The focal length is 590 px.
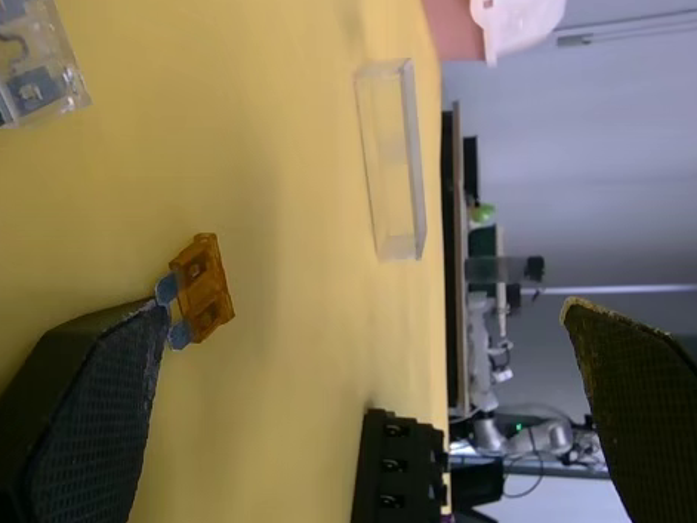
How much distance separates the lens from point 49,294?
0.075 meters

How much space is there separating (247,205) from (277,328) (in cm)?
3.6

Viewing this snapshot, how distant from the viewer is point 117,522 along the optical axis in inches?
2.78

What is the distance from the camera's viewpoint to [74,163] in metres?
0.082

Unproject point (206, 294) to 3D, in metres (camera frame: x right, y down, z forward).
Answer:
(-0.028, 0.006, 0.112)

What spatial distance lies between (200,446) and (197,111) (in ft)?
0.223

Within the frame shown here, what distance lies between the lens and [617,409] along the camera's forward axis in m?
0.087

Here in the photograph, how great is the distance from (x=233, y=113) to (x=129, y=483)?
89 mm

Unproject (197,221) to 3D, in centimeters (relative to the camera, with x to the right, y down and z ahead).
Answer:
(-3.1, -0.8, 11.7)

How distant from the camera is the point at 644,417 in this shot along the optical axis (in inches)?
3.14

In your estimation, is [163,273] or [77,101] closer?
[77,101]

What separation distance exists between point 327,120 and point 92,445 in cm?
17.4

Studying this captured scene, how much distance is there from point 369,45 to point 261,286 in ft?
0.660

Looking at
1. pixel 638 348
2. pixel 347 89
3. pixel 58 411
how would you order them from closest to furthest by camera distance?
pixel 58 411, pixel 638 348, pixel 347 89

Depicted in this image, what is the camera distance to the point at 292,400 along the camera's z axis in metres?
0.166

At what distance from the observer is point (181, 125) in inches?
4.41

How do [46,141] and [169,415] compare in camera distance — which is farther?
[169,415]

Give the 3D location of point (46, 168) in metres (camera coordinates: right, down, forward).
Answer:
(-0.041, -0.013, 0.076)

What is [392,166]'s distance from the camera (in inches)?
11.13

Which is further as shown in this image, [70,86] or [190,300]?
[190,300]

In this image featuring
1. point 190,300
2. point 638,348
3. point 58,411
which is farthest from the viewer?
point 190,300

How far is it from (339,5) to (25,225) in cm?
20.7

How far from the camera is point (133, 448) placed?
0.077 meters
